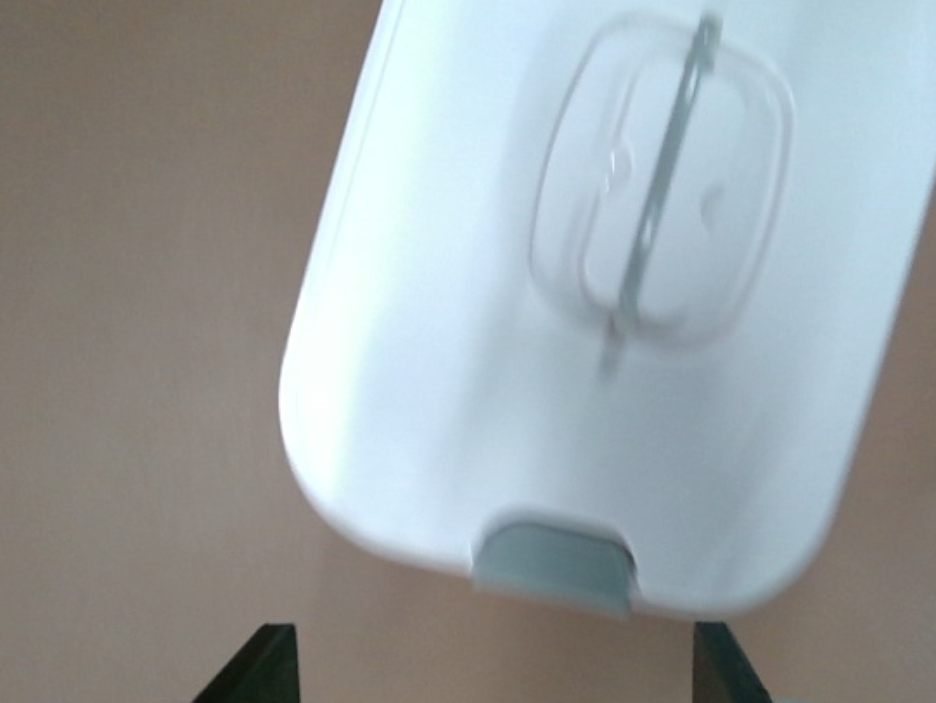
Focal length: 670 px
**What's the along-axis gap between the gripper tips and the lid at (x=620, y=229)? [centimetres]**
11 cm along the approach axis.

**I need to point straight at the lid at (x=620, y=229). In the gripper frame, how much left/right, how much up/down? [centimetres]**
Go 4 cm right and 11 cm up.

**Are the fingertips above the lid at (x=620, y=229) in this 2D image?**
No.

